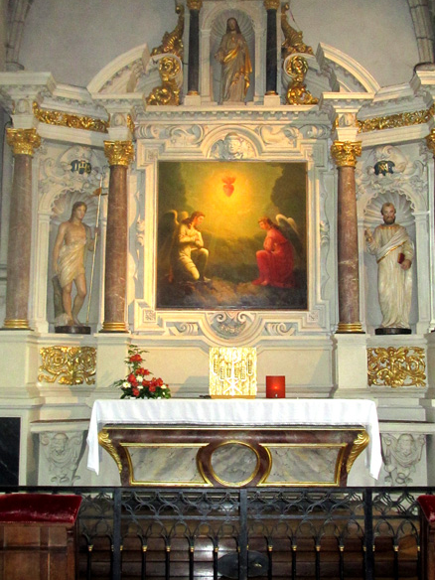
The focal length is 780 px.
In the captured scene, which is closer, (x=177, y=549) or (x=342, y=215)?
(x=177, y=549)

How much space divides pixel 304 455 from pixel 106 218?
3645 mm

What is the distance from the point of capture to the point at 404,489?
15.2 feet

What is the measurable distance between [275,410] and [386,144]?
12.3ft

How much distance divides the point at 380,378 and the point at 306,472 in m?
1.77

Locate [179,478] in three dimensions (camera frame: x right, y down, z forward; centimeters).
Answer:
(-38, 185, 773)

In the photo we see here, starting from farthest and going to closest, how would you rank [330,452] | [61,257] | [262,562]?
[61,257] > [330,452] > [262,562]

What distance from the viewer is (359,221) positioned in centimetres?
927

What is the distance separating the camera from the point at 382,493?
487 centimetres

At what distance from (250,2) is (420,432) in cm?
554

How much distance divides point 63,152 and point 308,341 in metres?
3.68

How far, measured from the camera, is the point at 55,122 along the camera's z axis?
29.9 ft

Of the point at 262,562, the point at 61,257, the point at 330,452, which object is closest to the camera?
the point at 262,562

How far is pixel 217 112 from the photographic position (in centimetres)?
932

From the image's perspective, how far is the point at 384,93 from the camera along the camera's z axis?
29.3ft

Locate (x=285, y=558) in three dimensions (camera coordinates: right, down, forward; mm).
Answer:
(551, 2175, 6380)

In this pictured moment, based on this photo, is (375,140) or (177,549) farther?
(375,140)

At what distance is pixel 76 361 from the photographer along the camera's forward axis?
8.96 meters

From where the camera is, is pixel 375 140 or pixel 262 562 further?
pixel 375 140

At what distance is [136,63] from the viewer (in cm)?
902

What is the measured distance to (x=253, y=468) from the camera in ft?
25.6

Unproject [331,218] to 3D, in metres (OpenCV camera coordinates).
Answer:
(1.36, -0.85, 9.29)

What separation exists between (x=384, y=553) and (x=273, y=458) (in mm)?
1667
